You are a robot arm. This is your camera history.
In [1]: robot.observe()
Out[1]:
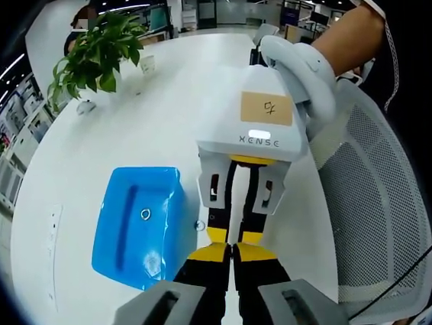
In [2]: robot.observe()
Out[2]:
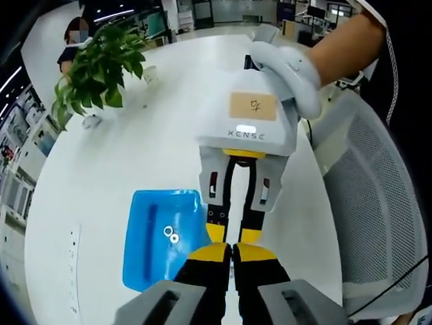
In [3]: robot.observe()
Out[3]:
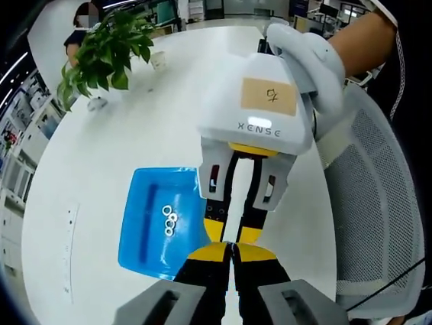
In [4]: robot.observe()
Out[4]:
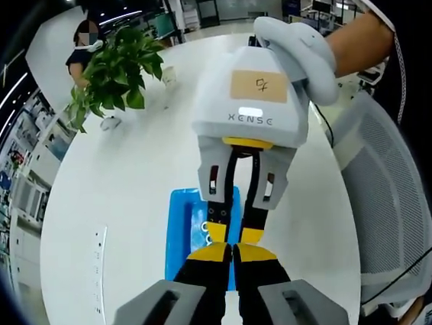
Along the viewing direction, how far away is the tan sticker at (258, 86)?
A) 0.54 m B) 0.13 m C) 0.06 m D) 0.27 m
C
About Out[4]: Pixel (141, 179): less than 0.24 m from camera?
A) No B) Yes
A
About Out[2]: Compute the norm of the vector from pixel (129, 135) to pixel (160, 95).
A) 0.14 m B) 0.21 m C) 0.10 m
B
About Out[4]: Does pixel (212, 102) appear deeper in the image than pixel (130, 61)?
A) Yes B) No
B
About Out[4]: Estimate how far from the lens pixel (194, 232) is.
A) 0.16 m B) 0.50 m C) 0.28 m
C
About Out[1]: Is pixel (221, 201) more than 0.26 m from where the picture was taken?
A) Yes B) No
B
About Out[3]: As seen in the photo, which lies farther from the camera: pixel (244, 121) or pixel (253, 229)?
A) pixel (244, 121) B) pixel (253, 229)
B
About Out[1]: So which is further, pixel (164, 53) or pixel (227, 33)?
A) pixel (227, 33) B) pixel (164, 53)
A
